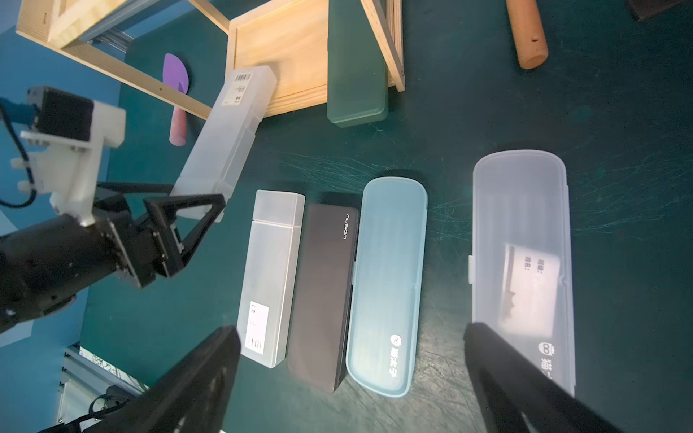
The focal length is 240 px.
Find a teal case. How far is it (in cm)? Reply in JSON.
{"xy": [388, 266], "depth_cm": 27.1}
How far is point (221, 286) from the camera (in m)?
0.390
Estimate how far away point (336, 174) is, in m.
0.330
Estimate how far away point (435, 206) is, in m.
0.272
